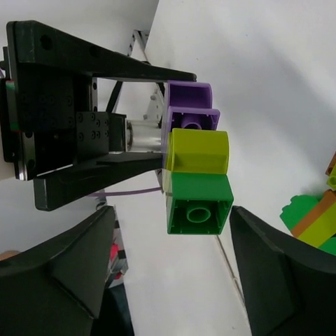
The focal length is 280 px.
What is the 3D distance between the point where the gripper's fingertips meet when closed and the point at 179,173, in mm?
21

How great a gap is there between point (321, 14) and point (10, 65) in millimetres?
280

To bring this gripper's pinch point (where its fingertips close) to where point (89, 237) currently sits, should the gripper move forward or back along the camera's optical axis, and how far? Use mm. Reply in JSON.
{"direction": "back", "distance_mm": 45}

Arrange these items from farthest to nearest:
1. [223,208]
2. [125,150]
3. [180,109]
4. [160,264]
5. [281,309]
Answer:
[160,264], [125,150], [180,109], [223,208], [281,309]

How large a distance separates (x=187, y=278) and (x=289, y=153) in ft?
1.095

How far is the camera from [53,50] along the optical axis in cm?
15.8

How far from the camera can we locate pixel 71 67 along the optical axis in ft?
0.558

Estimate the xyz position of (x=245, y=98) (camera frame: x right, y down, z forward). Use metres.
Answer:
(0.105, -0.093, 0.368)

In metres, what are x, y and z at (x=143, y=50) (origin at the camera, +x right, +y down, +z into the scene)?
(-0.062, -0.295, 0.696)

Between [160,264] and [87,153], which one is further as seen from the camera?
[160,264]

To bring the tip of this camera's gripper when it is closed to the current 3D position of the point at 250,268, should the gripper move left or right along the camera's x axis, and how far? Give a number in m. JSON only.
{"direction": "right", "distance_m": 0.031}

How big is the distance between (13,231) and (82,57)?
4.936 feet

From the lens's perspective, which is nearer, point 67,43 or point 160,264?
point 67,43

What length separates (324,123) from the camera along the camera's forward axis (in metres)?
0.267

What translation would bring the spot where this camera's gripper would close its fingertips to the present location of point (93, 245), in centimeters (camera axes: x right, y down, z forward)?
(-3.1, 0.7, -4.0)

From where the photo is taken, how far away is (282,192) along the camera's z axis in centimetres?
31.7

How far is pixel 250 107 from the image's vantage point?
0.360 m

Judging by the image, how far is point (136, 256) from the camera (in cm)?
80.0

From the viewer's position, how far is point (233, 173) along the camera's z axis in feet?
1.308

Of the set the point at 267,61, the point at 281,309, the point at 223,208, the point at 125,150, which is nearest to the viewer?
the point at 281,309

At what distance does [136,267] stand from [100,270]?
2.429 feet

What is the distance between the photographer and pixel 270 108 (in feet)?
1.080

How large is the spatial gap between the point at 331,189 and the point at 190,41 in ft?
1.170

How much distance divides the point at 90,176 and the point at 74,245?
0.344 ft

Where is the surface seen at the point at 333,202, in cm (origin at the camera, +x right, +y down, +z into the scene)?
(14.3, 3.0, 23.1)

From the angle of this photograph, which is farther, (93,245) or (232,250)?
(232,250)

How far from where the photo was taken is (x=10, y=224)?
4.494 ft
